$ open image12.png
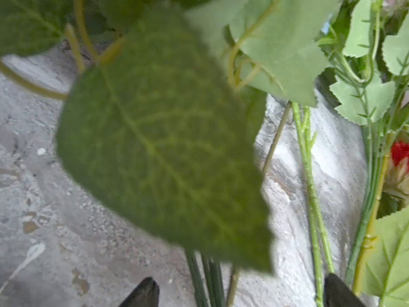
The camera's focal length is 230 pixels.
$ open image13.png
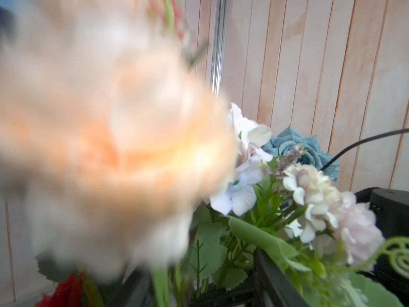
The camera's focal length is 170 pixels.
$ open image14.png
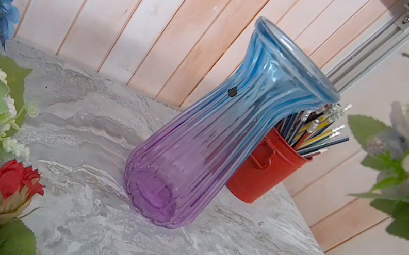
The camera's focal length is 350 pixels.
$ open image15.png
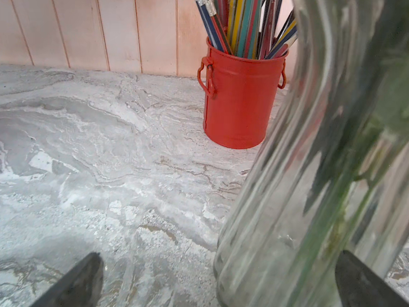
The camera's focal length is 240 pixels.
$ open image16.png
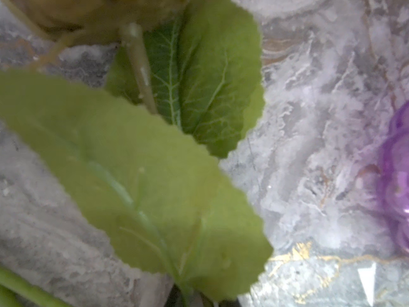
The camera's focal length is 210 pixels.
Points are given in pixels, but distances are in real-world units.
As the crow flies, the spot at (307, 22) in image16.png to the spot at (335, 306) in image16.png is 13.3 cm.
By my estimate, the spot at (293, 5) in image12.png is 7.5 cm from the camera.
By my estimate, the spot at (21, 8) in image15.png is 41.6 cm from the camera.
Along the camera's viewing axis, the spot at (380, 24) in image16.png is 11.6 cm out.
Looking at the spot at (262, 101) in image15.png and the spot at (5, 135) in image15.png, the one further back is the spot at (5, 135) in image15.png.
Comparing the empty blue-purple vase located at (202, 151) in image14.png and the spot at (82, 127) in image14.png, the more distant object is the spot at (82, 127) in image14.png.
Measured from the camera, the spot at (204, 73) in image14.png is 68.9 cm away.
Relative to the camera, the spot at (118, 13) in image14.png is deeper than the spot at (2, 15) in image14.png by 15.3 cm.
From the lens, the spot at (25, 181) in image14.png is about 21.5 cm away.
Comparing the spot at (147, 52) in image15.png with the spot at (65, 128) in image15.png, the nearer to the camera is the spot at (65, 128) in image15.png.
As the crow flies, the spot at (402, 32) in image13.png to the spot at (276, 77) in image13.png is 29.6 cm.
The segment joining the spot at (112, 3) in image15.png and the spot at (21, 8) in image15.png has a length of 16.1 cm.
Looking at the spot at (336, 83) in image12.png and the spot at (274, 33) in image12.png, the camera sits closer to the spot at (274, 33) in image12.png.
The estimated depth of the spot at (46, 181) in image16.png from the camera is 9.2 cm.
